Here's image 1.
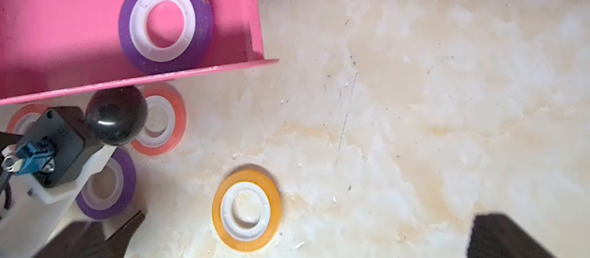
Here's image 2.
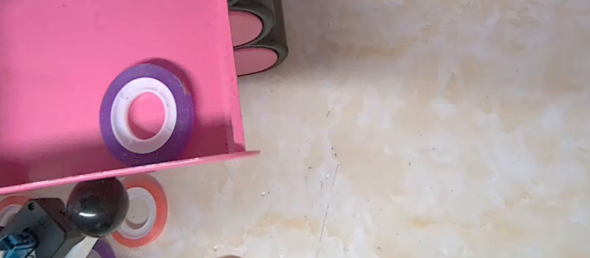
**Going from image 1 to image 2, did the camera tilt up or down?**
Up

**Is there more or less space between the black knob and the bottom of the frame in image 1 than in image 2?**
More

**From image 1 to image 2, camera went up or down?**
Up

